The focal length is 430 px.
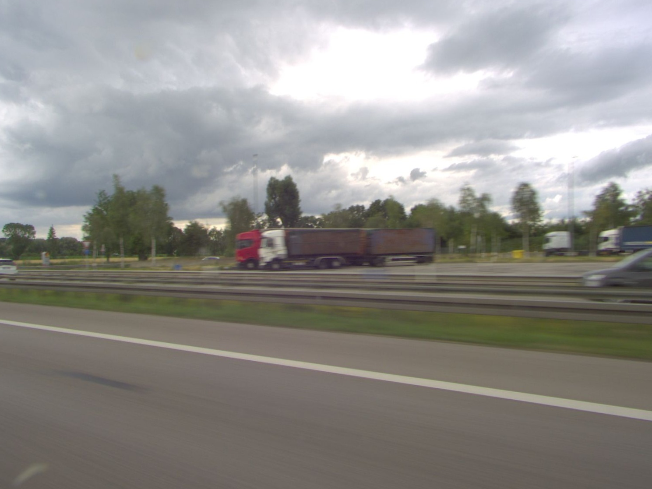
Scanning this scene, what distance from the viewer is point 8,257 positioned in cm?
3250

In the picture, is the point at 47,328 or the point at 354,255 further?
the point at 354,255

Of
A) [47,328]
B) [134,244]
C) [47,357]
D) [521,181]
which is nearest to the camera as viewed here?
[47,357]

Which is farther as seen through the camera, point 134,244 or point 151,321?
point 134,244

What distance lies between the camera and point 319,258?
4242cm

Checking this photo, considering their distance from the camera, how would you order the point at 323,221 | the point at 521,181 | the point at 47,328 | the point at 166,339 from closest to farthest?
1. the point at 166,339
2. the point at 47,328
3. the point at 521,181
4. the point at 323,221

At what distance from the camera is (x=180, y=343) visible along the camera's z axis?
25.1ft

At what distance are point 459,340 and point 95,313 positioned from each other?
9942 mm

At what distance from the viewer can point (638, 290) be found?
10.9 metres

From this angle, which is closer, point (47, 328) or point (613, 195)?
point (47, 328)

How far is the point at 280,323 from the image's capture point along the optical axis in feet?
32.3

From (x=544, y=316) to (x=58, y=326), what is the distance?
33.1ft

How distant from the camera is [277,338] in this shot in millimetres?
8178

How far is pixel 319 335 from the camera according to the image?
8565mm

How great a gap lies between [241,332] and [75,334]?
3339 millimetres

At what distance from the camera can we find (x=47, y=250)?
63863 millimetres

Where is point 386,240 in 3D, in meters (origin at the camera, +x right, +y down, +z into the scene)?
(6.04, -0.33, 43.49)

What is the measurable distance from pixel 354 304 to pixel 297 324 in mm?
1399

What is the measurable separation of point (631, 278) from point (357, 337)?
924 centimetres

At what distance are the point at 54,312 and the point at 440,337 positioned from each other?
10.8 meters

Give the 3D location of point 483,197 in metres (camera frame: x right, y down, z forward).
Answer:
(18.99, -5.41, 53.22)

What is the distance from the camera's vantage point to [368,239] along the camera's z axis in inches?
1749

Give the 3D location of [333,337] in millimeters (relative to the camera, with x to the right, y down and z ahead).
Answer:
(146, 1742, 8376)
